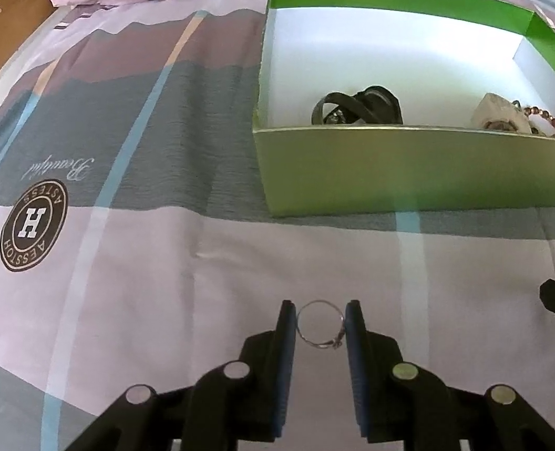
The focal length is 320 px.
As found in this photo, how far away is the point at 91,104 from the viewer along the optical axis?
26.8 centimetres

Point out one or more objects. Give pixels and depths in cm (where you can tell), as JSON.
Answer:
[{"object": "cream watch", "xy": [498, 115], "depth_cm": 17.2}, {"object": "black watch", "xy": [361, 106], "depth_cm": 20.2}, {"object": "open green box", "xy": [424, 172], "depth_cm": 15.0}, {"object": "round brown logo", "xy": [32, 224]}, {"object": "amber bead bracelet", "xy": [547, 122]}, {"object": "thin silver ring", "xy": [319, 344]}]

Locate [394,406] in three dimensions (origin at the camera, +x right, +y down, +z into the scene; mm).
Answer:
(27, 44, 66)

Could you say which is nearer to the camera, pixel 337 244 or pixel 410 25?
pixel 337 244

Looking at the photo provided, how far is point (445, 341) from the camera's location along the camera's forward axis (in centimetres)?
14.7

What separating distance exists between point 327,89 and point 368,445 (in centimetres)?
24.6

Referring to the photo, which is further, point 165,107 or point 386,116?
point 165,107

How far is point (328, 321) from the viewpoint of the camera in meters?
0.129

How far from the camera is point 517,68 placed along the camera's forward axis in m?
0.256

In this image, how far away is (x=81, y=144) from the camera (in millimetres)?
242

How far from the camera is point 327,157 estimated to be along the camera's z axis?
0.466 ft

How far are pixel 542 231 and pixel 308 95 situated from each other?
204 mm

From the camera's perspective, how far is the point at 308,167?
14.9 cm

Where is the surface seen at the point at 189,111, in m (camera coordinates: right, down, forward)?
(-0.072, -0.090, 0.242)

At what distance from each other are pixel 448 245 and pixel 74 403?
246 millimetres

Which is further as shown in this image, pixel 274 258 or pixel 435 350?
pixel 274 258

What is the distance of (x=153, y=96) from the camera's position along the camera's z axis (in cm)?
25.8

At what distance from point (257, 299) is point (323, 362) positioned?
0.047 meters
